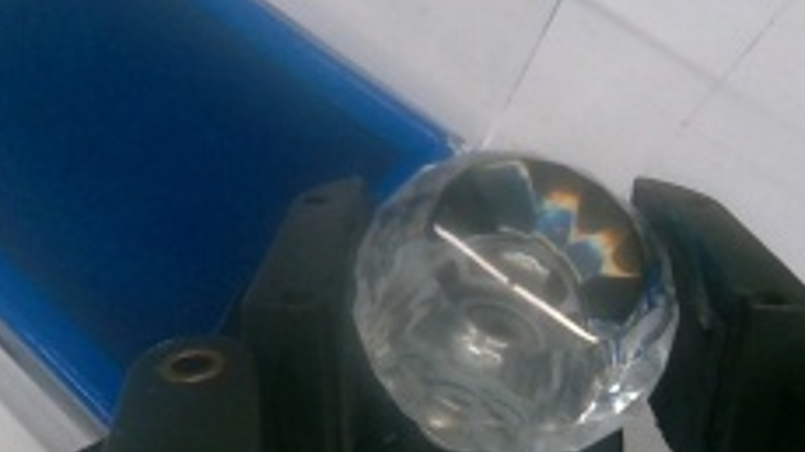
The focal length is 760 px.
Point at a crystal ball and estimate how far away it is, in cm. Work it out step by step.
Pixel: (516, 313)
Endpoints: (355, 306), (677, 306)
Size in pixels = 677 - 355 = 322 px
True size: about 3.6 cm
Distance from the camera = focal length * true size / size in pixels = 760 * 3.6 / 322 = 8.5 cm
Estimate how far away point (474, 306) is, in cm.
8.1
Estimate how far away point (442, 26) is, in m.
0.199
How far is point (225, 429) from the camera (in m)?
0.063
